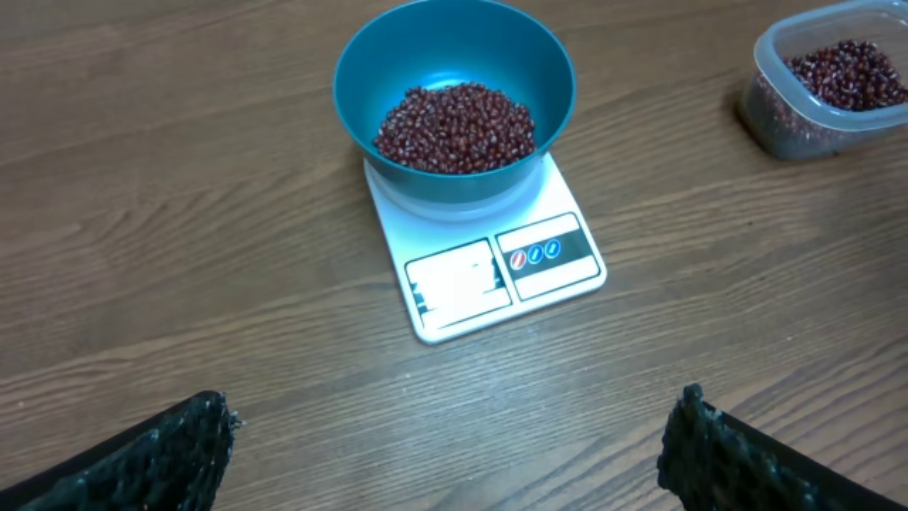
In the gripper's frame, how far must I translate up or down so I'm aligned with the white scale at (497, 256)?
down: 8.2 cm

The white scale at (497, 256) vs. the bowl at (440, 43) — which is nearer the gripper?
white scale

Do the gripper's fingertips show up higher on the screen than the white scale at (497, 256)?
no

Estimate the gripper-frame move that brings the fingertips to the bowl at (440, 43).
left: 1.3 cm, up: 6.4 cm, forward: 34.4 cm

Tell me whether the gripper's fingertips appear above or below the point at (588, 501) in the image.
above

